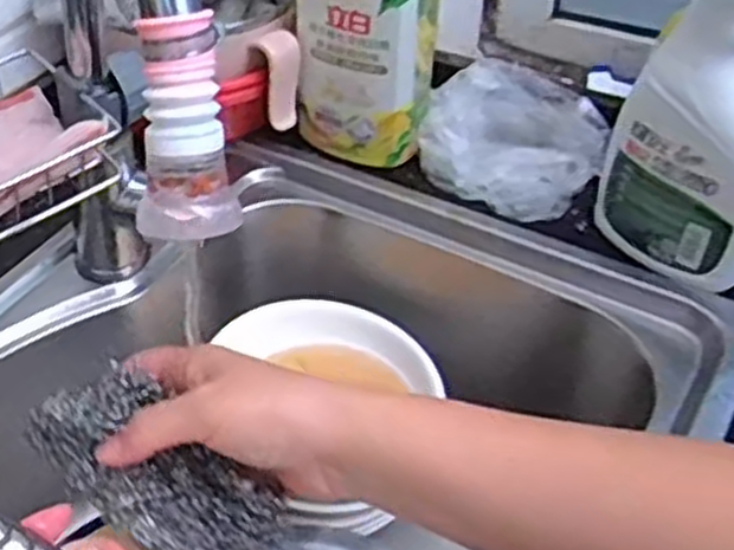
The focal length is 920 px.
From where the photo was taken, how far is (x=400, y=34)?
0.641m

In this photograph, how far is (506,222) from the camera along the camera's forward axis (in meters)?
0.676

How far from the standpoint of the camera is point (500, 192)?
69.8 cm

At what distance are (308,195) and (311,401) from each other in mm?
324

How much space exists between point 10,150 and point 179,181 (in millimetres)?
210

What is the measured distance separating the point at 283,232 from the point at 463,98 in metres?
0.167

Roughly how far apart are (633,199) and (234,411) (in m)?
0.341

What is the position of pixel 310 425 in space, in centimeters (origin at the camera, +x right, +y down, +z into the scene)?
(-2.5, 6.1, 38.9)

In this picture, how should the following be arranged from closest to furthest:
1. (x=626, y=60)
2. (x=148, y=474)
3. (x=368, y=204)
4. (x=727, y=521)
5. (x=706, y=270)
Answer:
(x=727, y=521)
(x=148, y=474)
(x=706, y=270)
(x=368, y=204)
(x=626, y=60)

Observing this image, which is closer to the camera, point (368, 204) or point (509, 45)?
point (368, 204)

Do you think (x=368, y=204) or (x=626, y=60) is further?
(x=626, y=60)

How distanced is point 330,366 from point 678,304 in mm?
232

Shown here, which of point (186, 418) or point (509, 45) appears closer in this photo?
point (186, 418)

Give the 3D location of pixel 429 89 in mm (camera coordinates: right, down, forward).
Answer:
(42, -139, 711)

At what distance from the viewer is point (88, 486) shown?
408 mm

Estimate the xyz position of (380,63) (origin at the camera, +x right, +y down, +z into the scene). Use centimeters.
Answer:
(0.7, -14.8, 65.5)

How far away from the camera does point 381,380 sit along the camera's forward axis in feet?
2.284

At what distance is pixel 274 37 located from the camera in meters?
0.672

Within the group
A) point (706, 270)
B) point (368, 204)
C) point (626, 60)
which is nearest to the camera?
point (706, 270)

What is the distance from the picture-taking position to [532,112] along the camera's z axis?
72.1 centimetres

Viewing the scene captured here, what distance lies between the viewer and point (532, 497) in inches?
15.08

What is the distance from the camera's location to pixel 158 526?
1.353 feet

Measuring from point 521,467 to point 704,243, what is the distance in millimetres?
287
